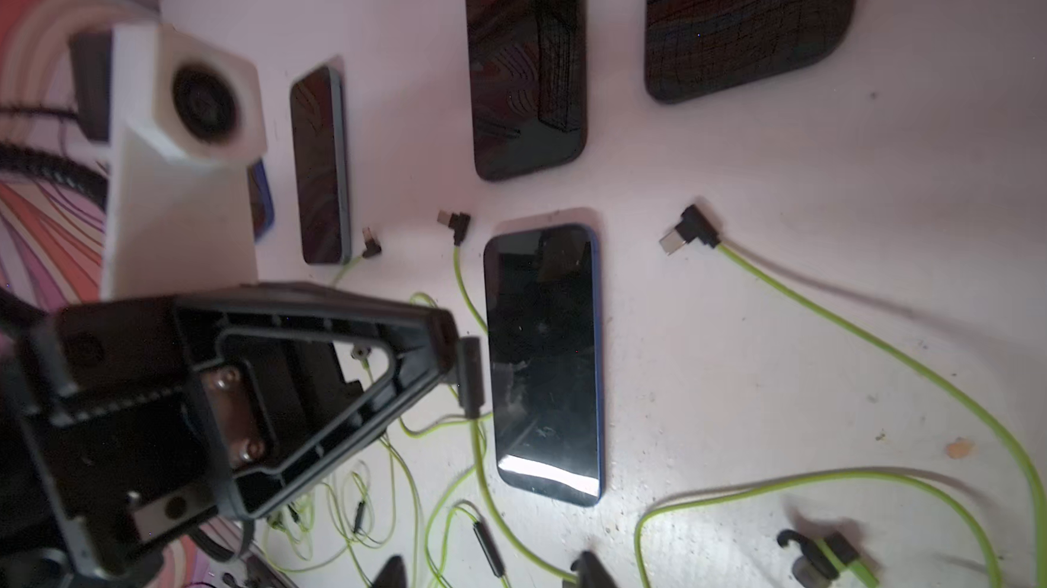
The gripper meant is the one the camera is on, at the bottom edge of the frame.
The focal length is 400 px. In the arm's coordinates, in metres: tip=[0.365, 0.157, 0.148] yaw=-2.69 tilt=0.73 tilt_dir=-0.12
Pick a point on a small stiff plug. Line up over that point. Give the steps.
Small stiff plug: pixel (693, 227)
Going straight down, the gripper lands at: (661, 433)
Offset right in the image ≈ 0.012 m
Offset up in the image ≈ 0.094 m
Image right, in the arm's axes = (cos(yaw), sin(yaw)) = (cos(-2.69), sin(-2.69)) = (-0.900, -0.436)
Image up, in the arm's axes = (-sin(yaw), cos(yaw)) = (0.436, -0.900)
Move = offset right × image right + offset up × image up = 0.012 × (-0.900, -0.436) + 0.094 × (0.436, -0.900) = (0.030, -0.090) m
Target = tip + move = (0.365, 0.157) + (0.030, -0.090) = (0.395, 0.067) m
Distance to move = √(0.030² + (-0.090)²) = 0.095 m
Lined up to begin with (within 0.02 m)? 0.095 ≥ 0.02, so no
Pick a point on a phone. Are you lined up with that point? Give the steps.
Phone: pixel (539, 267)
Going straight down, the gripper lands at: (661, 433)
Offset right in the image ≈ -0.067 m
Offset up in the image ≈ 0.081 m
Image right, in the arm's axes = (cos(yaw), sin(yaw)) = (cos(-2.69), sin(-2.69)) = (-0.900, -0.436)
Image up, in the arm's axes = (-sin(yaw), cos(yaw)) = (0.436, -0.900)
Move = offset right × image right + offset up × image up = -0.067 × (-0.900, -0.436) + 0.081 × (0.436, -0.900) = (0.096, -0.044) m
Target = tip + move = (0.365, 0.157) + (0.096, -0.044) = (0.461, 0.113) m
Distance to move = √(0.096² + (-0.044)²) = 0.106 m
Lined up (within 0.02 m)? 0.106 ≥ 0.02, so no
